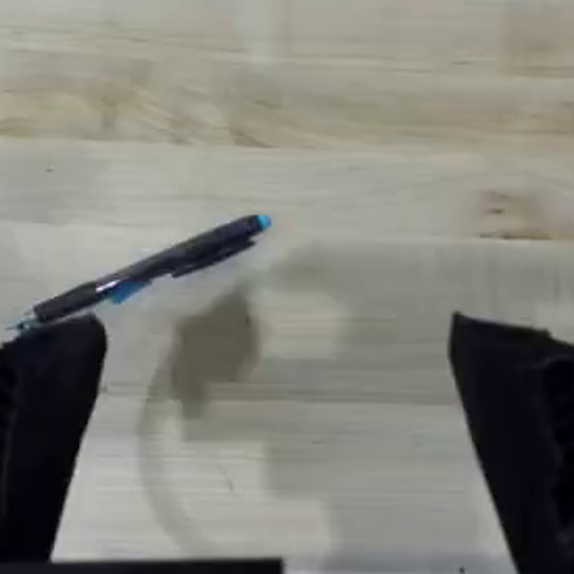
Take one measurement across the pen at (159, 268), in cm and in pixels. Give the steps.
Physical span ≈ 14.6 cm
Edges: (15, 329), (270, 223)
Span in pixels = sqrt((270 - 15)^2 + (329 - 223)^2) = 276 px
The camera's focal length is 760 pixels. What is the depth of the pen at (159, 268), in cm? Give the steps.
Distance = focal length * physical span / span in pixels = 760 * 14.6 / 276 = 40.2 cm
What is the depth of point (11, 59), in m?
0.41
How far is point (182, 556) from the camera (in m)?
0.42
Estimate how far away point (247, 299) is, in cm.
41.0
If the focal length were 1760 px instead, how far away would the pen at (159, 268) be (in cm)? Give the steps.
Distance = focal length * physical span / span in pixels = 1760 * 14.6 / 276 = 93.1 cm
